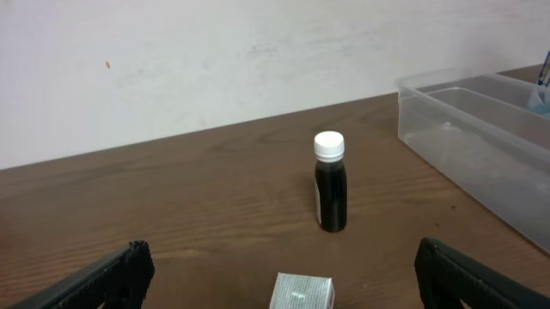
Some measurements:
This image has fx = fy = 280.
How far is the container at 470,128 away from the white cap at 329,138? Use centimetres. about 16.8 centimetres
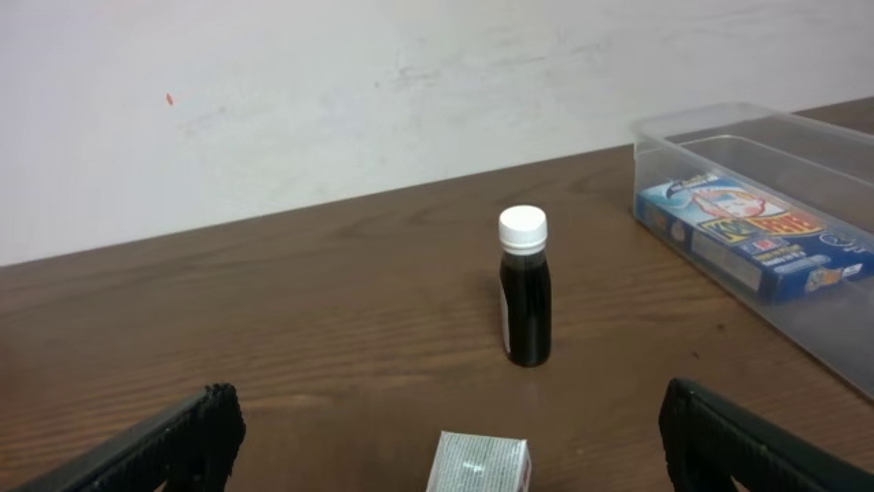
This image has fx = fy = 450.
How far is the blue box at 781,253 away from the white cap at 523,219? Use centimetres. about 18.7 centimetres
